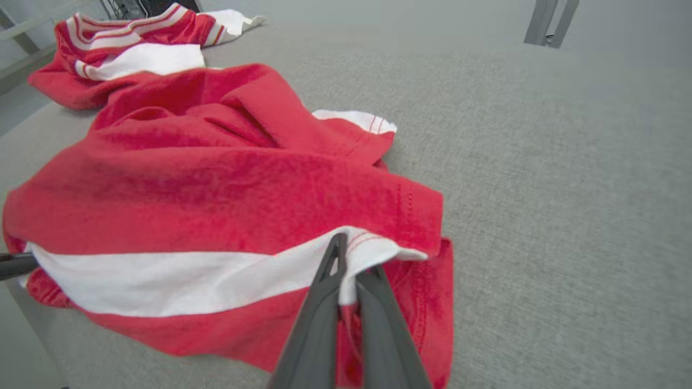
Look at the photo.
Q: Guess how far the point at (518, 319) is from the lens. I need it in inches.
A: around 4.5 inches
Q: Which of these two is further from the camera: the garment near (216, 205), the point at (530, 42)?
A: the point at (530, 42)
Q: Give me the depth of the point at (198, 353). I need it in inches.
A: around 5.1 inches
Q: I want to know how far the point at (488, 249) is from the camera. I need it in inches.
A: around 5.3 inches
